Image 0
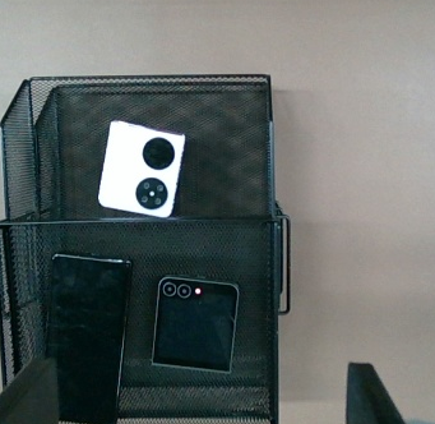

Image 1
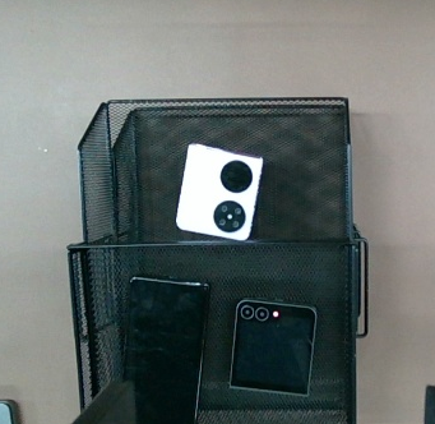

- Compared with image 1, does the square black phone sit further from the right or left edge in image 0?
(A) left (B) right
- B
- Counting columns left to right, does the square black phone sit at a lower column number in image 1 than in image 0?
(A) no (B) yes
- A
